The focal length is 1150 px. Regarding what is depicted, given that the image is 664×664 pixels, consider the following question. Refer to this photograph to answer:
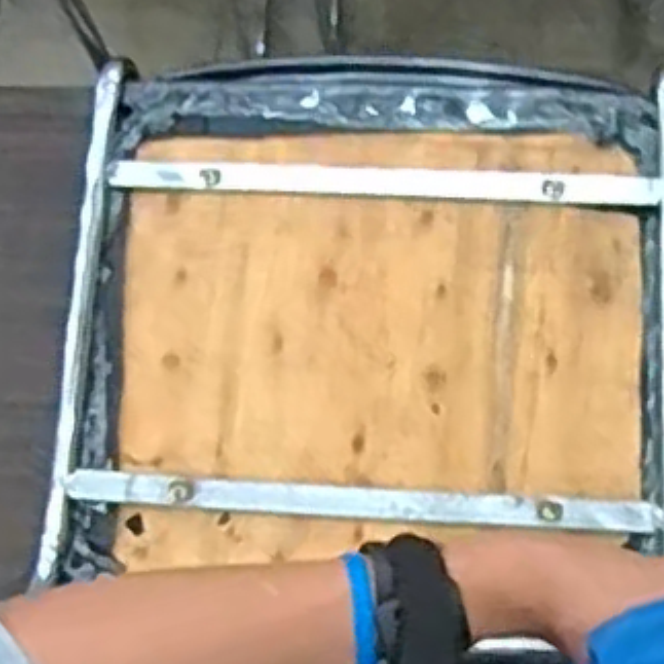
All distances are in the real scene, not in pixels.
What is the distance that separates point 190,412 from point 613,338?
298mm

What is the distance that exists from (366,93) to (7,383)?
0.346 meters

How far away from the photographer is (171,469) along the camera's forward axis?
0.804 meters

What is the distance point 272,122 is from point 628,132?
0.846 feet

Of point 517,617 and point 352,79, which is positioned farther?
point 352,79

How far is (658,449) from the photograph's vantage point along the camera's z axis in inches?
29.83

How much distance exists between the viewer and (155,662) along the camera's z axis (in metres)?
0.449

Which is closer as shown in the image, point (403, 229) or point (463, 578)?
point (463, 578)

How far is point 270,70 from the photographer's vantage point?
0.889 m

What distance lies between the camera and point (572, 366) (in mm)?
777

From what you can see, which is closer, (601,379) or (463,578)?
(463,578)

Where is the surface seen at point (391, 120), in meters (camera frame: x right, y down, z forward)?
(0.044, -0.155, 0.828)

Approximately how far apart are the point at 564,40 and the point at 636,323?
114.7 cm

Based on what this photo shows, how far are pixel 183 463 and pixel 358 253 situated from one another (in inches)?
7.41

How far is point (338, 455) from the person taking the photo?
2.578 ft

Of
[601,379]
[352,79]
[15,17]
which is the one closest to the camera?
[601,379]

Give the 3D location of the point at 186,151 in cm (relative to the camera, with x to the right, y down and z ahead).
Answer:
(-10.5, -13.2, 83.7)

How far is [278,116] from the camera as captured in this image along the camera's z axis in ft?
2.746

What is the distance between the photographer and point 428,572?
1.542ft

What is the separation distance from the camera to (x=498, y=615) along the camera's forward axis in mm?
470

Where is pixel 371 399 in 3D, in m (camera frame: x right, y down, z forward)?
(0.028, 0.046, 0.789)

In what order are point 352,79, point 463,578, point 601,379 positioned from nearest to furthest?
1. point 463,578
2. point 601,379
3. point 352,79

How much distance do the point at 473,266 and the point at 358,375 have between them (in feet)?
0.363
